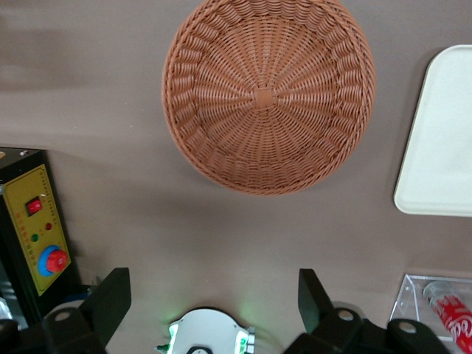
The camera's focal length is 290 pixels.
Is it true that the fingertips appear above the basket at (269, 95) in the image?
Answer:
No.
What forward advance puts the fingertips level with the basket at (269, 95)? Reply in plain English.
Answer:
29.5 cm ahead.
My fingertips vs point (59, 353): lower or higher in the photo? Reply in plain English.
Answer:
In the photo, the fingertips appear higher than point (59, 353).
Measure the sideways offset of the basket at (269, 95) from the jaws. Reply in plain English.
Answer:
Best guess: 6.1 cm right.
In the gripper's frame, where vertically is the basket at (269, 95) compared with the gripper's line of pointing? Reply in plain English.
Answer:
It's 13.4 cm up.
